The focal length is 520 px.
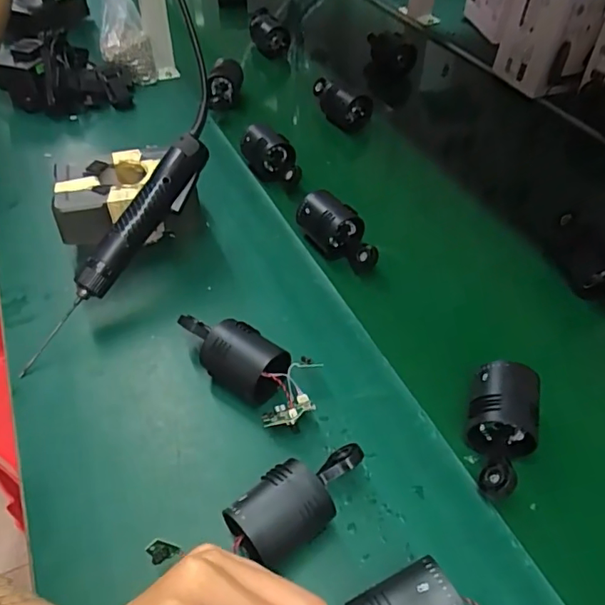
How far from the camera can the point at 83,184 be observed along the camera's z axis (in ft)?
1.95

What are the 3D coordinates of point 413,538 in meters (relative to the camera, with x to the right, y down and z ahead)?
(0.085, 0.181, 0.395)

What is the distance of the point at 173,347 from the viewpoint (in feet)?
1.71

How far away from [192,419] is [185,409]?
0.044 ft

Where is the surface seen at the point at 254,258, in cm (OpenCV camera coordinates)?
(-5.8, -5.1, 62.5)

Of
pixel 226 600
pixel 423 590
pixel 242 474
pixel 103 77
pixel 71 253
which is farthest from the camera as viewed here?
pixel 103 77

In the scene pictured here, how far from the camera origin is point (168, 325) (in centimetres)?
54.8

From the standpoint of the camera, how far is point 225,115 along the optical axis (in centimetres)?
91.4

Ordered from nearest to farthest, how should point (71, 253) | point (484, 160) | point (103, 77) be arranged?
point (71, 253), point (103, 77), point (484, 160)

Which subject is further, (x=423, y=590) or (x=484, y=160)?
(x=484, y=160)

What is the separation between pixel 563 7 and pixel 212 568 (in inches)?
38.25

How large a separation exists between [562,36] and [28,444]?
3.023 feet

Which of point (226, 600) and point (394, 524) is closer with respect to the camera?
point (226, 600)

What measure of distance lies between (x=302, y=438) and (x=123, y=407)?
0.17m

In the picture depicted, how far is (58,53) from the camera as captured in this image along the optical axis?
89.9 cm

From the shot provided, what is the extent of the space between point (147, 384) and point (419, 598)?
0.30m

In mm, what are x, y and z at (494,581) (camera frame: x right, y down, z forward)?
(139, 203, 375)

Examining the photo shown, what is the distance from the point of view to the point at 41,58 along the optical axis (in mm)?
858

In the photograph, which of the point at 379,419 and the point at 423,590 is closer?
the point at 423,590

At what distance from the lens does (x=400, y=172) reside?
0.98 metres

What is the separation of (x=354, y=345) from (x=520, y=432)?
16.5 cm

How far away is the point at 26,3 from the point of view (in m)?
1.08

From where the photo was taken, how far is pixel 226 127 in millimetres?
932
